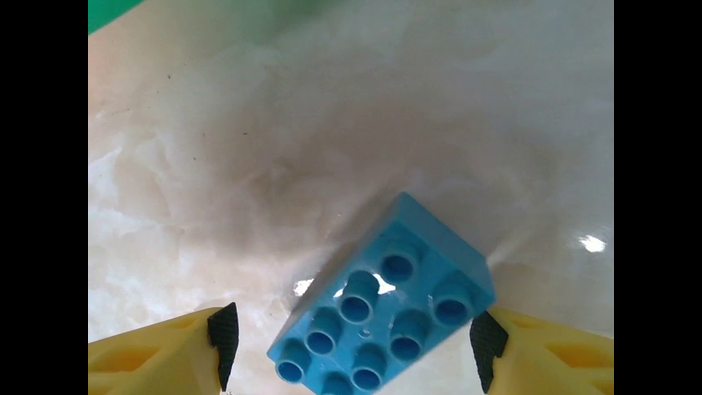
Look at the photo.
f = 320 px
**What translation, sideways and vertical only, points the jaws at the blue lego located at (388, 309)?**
right: 0.9 centimeters / up: 1.2 centimeters

